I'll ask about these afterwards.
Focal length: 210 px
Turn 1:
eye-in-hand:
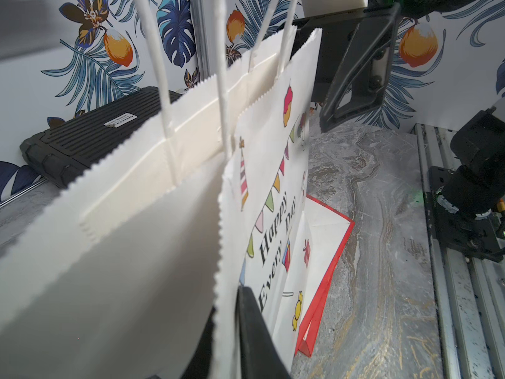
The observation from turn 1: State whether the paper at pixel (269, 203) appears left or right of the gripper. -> Right
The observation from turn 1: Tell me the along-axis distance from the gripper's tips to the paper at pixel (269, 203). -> About 4 cm
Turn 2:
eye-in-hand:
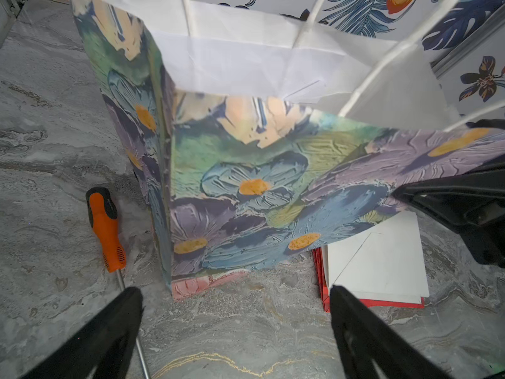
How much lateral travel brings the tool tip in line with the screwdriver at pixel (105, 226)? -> Left 17 cm
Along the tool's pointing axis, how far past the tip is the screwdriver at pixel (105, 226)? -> About 16 cm
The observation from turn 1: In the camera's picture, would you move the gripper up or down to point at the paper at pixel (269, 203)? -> Up
